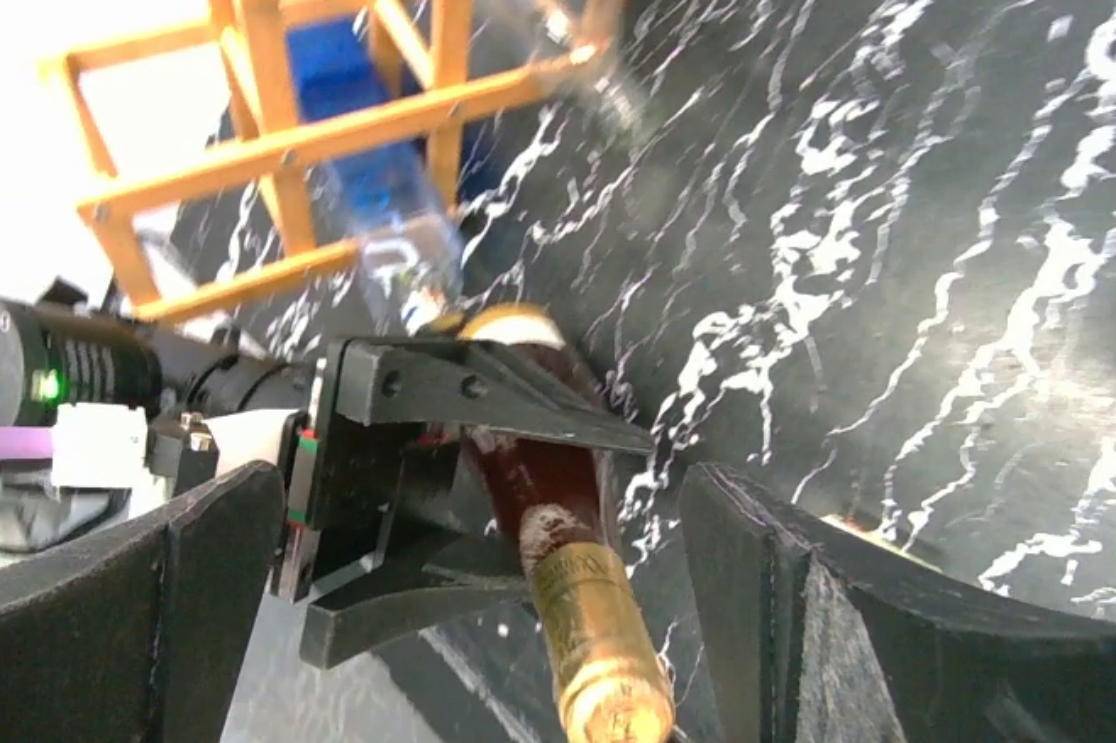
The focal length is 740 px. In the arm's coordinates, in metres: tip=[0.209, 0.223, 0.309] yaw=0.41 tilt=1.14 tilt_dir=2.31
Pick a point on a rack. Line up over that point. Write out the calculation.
Rack: pixel (278, 146)
Going straight down, the gripper lands at: (818, 496)
Error right in the image ≈ -0.234 m
Error up in the image ≈ 0.195 m
Image right, in the arm's axes = (cos(yaw), sin(yaw)) = (cos(0.41), sin(0.41)) = (0.917, 0.399)
Image up, in the arm's axes = (-sin(yaw), cos(yaw)) = (-0.399, 0.917)
Move = error right × image right + error up × image up = -0.234 × (0.917, 0.399) + 0.195 × (-0.399, 0.917) = (-0.292, 0.085) m
New position = tip + move = (0.209, 0.223) + (-0.292, 0.085) = (-0.083, 0.308) m
Distance to move = √((-0.292)² + 0.085²) = 0.304 m
Lined up before the move (within 0.02 m)? 0.304 ≥ 0.02, so no
